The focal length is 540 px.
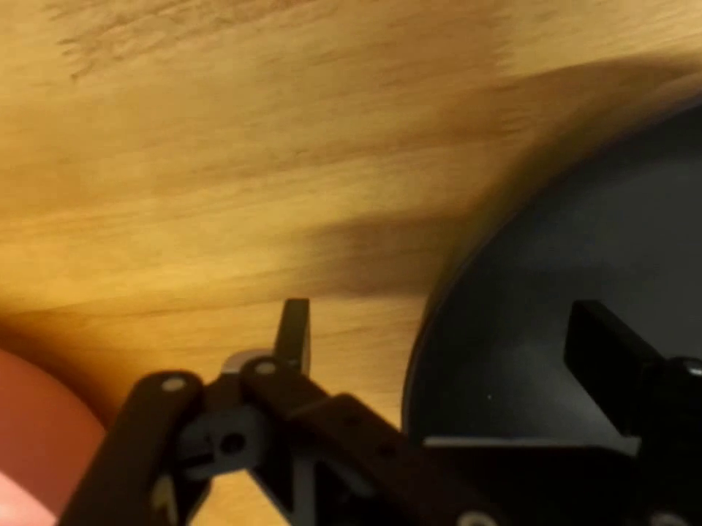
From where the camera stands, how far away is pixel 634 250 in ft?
0.569

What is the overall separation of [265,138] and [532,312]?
4.21 inches

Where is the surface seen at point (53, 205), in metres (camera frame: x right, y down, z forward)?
(-0.107, -0.021, 0.192)

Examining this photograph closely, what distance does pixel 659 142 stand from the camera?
0.152 meters

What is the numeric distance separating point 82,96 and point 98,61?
0.014 m

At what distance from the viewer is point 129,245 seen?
0.648 feet

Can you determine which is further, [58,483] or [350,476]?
[58,483]

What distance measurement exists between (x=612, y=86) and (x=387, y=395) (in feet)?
0.455

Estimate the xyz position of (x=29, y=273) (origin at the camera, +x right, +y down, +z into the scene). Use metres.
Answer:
(-0.126, 0.004, 0.208)

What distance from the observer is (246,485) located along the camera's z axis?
260mm

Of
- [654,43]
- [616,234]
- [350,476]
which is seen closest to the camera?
[350,476]

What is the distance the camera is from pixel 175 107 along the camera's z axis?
6.72 inches

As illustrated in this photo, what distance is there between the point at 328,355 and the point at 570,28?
139 mm

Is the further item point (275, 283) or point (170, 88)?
point (275, 283)

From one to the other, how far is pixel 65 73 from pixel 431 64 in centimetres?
11.4

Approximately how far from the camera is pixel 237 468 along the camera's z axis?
11.6cm

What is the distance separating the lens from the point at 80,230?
7.72 inches

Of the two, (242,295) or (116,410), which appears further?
(116,410)

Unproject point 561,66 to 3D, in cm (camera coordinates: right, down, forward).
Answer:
(6.0, -5.6, 15.5)

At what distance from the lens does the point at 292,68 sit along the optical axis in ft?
0.530

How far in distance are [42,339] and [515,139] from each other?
0.203 metres

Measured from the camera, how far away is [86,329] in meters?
0.219

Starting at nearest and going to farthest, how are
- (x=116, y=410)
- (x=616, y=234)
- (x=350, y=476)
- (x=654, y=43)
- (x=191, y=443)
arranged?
(x=350, y=476) < (x=191, y=443) < (x=654, y=43) < (x=616, y=234) < (x=116, y=410)
